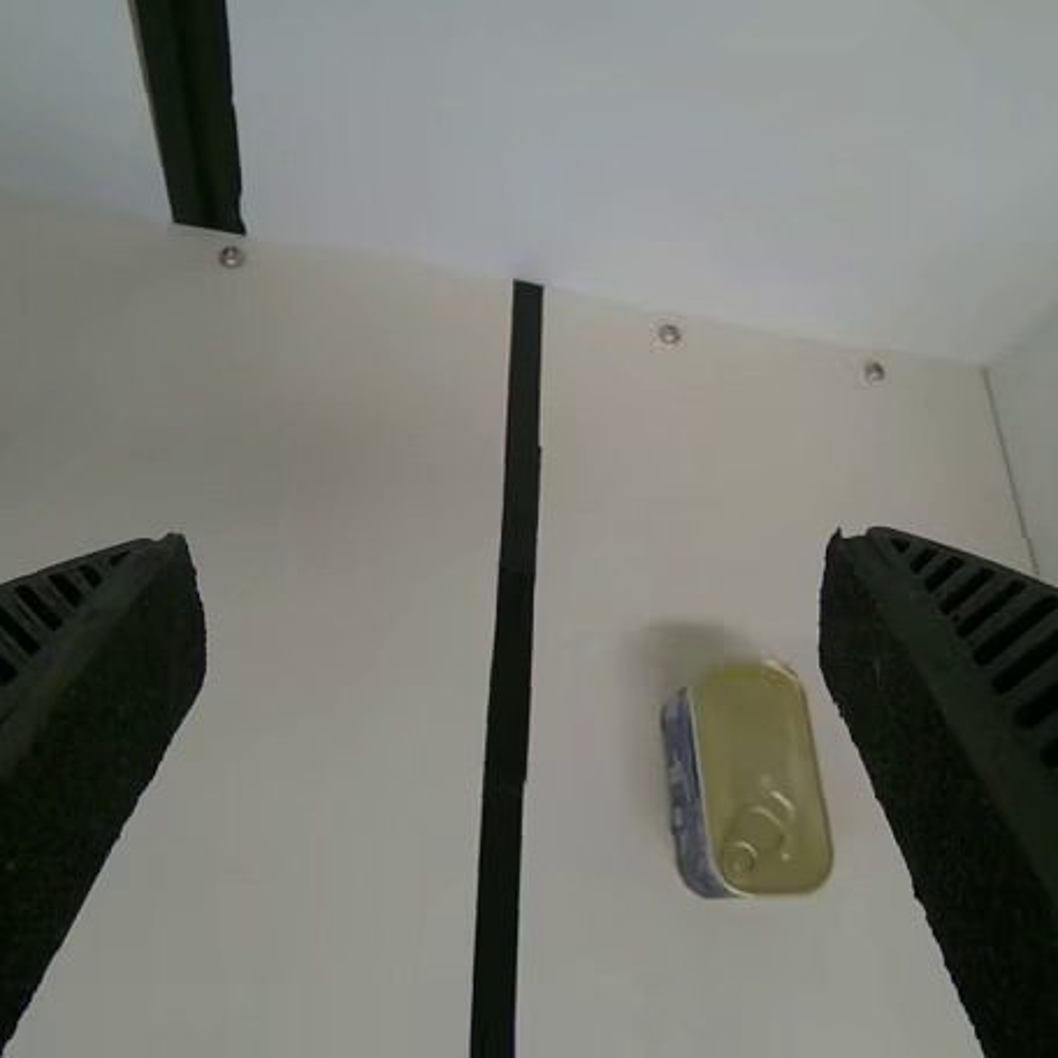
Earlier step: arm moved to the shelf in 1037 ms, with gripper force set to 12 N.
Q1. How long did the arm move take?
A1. The arm move took 1037 ms.

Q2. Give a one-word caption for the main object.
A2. Tin

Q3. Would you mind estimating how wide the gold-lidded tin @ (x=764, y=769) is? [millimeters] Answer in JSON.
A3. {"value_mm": 67}

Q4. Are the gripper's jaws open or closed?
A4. Open

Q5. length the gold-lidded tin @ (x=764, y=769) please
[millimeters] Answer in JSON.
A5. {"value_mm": 97}

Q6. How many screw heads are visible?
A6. Three

